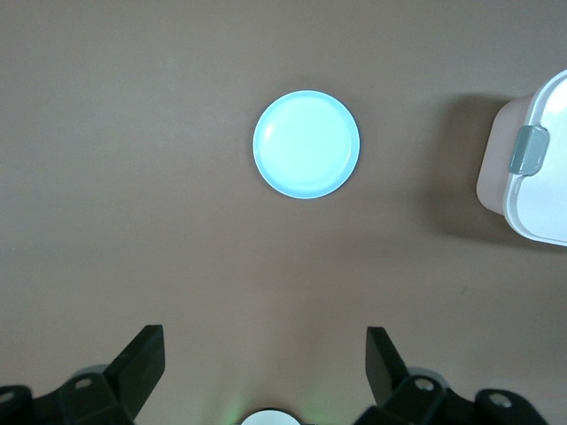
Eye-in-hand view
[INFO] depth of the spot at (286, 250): 66 centimetres
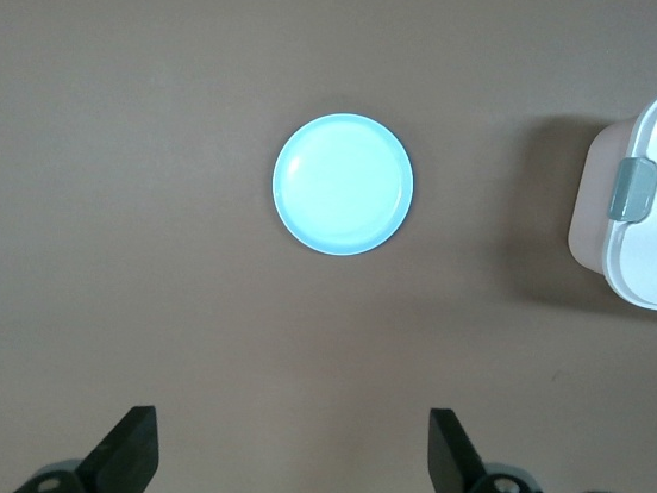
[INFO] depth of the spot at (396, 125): 62 centimetres
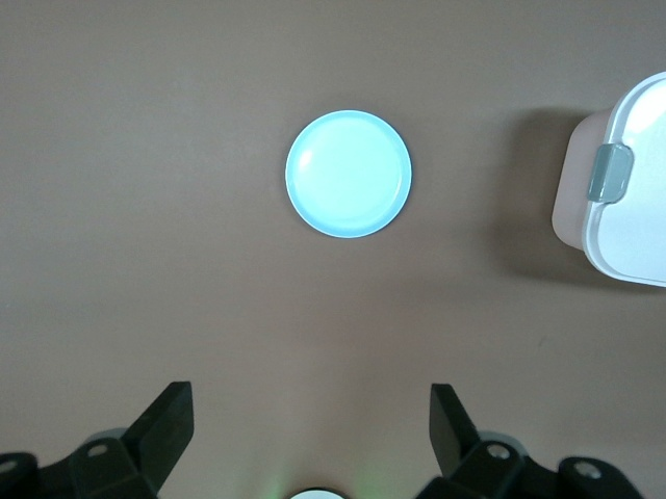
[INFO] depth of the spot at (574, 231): 54 centimetres
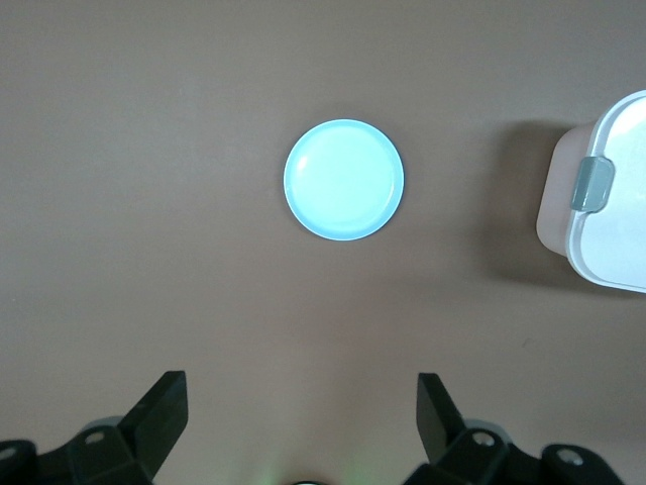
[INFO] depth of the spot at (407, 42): 59 centimetres
